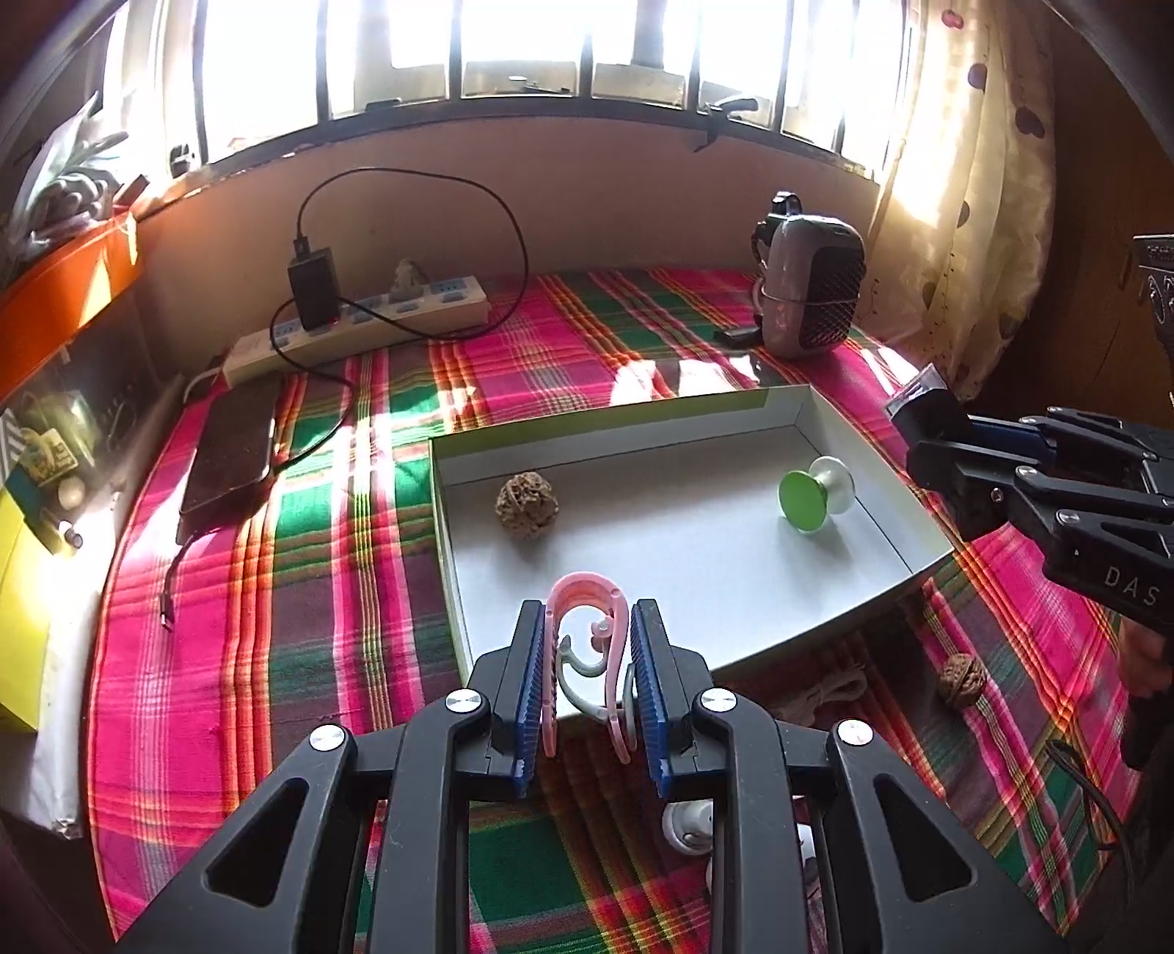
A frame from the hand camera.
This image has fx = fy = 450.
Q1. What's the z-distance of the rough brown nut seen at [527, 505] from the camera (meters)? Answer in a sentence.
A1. From where the picture was taken, the rough brown nut seen at [527, 505] is about 0.198 meters away.

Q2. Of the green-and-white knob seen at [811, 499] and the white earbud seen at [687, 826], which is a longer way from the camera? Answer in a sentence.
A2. Ranking the green-and-white knob seen at [811, 499] and the white earbud seen at [687, 826] by depth, the farther comes out as the green-and-white knob.

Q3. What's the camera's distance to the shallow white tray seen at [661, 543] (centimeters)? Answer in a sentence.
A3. Relative to the camera, the shallow white tray seen at [661, 543] sits at a depth of 21.9 centimeters.

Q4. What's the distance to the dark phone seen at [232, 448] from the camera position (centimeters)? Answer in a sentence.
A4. Seen from the camera, the dark phone seen at [232, 448] lies at a depth of 23.9 centimeters.

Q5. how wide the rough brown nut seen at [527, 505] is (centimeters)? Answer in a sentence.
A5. To grasp the rough brown nut seen at [527, 505], the gripper must open about 2.9 centimeters.

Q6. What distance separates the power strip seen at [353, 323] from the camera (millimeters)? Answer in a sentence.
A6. The range from the camera to the power strip seen at [353, 323] is 335 millimeters.

